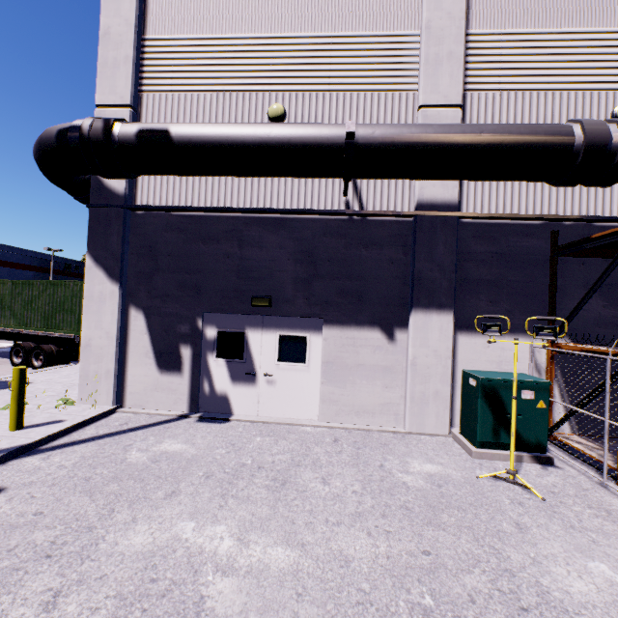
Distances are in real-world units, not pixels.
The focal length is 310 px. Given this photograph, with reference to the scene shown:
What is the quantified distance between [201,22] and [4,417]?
10319 millimetres

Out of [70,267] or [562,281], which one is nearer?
[562,281]

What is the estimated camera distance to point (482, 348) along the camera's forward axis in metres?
7.18

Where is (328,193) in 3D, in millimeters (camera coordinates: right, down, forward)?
(481, -2805, 7512)

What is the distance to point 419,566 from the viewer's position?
3.29 meters

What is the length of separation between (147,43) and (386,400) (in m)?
10.8

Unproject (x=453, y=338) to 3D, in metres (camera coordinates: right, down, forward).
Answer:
(3.30, 0.67, 7.07)

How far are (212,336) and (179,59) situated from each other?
23.3 ft

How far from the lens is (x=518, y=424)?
594 centimetres

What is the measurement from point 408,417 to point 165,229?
7.45 m

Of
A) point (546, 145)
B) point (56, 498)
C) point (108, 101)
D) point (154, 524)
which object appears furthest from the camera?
point (108, 101)

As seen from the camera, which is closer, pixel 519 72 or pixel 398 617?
pixel 398 617

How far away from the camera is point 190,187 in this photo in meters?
7.76

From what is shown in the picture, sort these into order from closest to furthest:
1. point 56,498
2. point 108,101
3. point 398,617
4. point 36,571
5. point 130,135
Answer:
point 398,617 < point 36,571 < point 56,498 < point 130,135 < point 108,101

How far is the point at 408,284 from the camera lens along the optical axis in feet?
24.1

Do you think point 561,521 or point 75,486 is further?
point 75,486

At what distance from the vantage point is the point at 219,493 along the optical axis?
4.42 metres

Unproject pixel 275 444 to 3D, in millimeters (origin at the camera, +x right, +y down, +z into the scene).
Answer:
(-664, 2703, 6156)

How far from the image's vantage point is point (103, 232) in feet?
25.2

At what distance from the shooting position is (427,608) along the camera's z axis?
2.81 m

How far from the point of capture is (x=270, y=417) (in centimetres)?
757

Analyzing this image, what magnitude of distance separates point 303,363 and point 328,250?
2.82 meters

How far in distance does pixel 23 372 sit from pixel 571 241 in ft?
37.5
